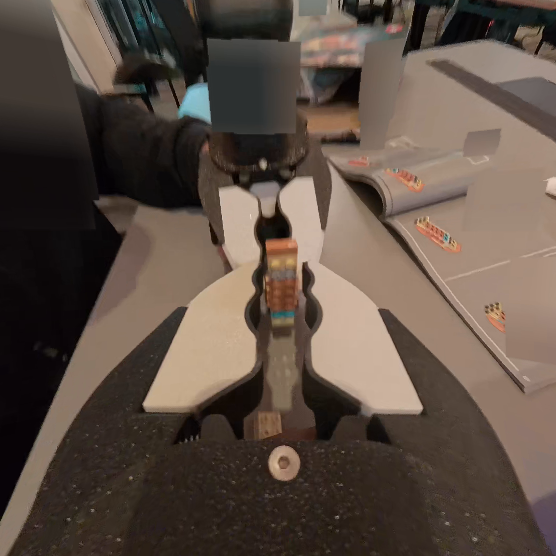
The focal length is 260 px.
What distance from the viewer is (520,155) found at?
332mm

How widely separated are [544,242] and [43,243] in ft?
1.499

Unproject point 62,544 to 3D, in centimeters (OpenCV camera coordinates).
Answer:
(-3.3, 4.1, 4.0)

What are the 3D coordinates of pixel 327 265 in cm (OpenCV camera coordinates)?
(4.9, -1.2, 25.7)

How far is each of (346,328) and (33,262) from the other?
0.276 metres

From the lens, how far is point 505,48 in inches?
23.42

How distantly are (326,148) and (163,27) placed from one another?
8.517ft

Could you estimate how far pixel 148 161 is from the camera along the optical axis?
0.312 m

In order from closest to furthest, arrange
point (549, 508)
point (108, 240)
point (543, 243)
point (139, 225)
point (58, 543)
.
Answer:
point (58, 543), point (549, 508), point (543, 243), point (108, 240), point (139, 225)

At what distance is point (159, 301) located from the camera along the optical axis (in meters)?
0.253

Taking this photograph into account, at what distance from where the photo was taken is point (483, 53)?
59.4cm

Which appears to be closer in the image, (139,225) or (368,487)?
(368,487)

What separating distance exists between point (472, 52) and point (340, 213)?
66.0 centimetres

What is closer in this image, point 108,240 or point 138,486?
point 138,486

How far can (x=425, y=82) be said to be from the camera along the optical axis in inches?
20.57

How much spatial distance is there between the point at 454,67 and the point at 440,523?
79.0cm

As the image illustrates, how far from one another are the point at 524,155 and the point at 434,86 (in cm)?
28.0

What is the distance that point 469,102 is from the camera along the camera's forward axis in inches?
17.57

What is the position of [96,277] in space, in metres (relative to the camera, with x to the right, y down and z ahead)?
(-0.194, 0.000, 0.284)

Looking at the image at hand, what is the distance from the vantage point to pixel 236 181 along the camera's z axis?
196mm

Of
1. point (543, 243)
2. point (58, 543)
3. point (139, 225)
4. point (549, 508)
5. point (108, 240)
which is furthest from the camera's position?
point (139, 225)

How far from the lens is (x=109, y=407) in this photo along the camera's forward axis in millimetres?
63
